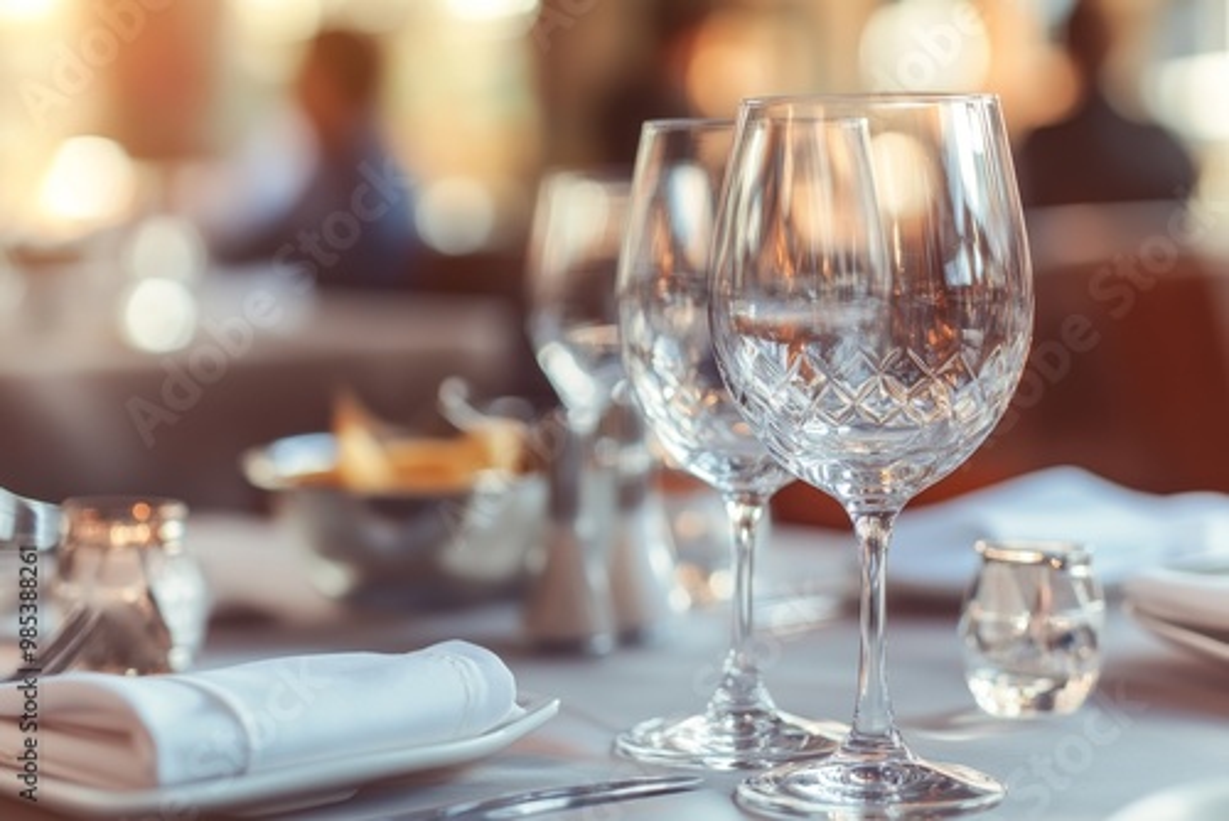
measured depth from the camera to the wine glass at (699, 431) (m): 0.991
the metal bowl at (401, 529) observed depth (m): 1.170
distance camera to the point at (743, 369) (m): 0.904
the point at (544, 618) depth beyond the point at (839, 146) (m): 0.237
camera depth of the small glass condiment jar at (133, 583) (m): 1.062
